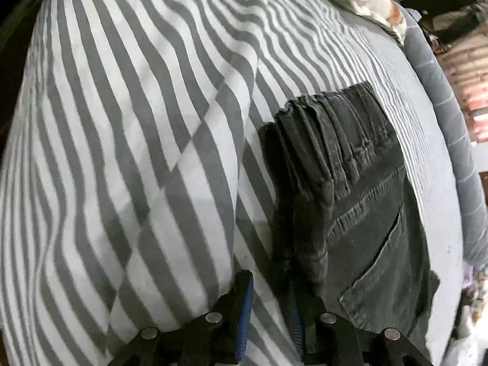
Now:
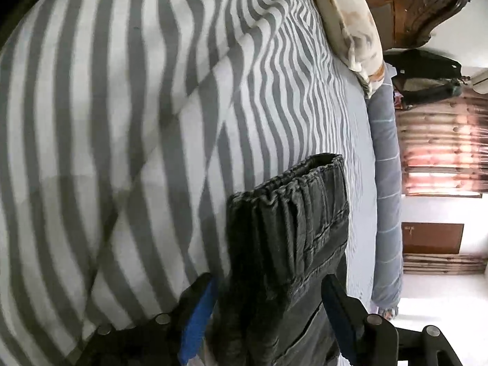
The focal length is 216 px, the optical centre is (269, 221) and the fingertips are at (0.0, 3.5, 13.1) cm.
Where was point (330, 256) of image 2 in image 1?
[386, 177]
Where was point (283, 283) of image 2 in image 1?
[316, 182]
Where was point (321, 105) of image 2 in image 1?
[339, 50]
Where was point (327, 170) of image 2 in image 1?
[350, 90]
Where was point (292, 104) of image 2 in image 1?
[306, 53]
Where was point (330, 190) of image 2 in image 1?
[360, 108]
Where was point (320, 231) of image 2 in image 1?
[360, 145]
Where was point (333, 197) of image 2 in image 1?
[367, 115]
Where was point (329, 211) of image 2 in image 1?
[367, 128]
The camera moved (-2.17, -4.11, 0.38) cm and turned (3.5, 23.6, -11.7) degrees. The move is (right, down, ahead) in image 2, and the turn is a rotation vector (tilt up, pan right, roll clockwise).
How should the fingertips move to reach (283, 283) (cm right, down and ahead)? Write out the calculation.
Same point in image 1: (316, 182)
Lens distortion: small
Corrected for the turn = (316, 182) rotated by (-3.5, -23.6, 11.7) degrees = (232, 197)
Shift in y = 197 - 283 = -86 px
Pixels from centre = 197 - 221 = -24 px
Depth = (focal length × move down - pixels from centre × move ahead) / shift = (216 × (-4.11) - (-24) × 0.38) / (-86) = (-887.76 - (-9.12)) / (-86) = -878.64 / (-86) = 10.2 cm
Right of the camera = (x - centre x) × depth / focal length = (283 - 269) × 10.2 / 216 = 0.7 cm
Down from the camera = (y - centre y) × depth / focal length = (283 - 221) × 10.2 / 216 = 2.9 cm
Offset = (right, down, depth) - fingertips = (0.7, 2.9, 10.2) - (0.0, 3.5, 13.1) = (0.7, -0.6, -2.9) cm
Would the fingertips close on that exact spot? maybe
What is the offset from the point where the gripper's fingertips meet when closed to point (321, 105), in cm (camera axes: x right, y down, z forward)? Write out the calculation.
Same point in image 1: (339, 50)
Lens distortion: too large to triangulate
Depth by eye ≈ 21.2 cm
Right of the camera ≈ 5.9 cm
Down from the camera ≈ -13.0 cm
Offset = (right, down, depth) - fingertips = (5.9, -13.0, 21.2) - (0.0, 3.5, 13.1) = (5.9, -16.5, 8.1) cm
Would the fingertips close on that exact spot? no
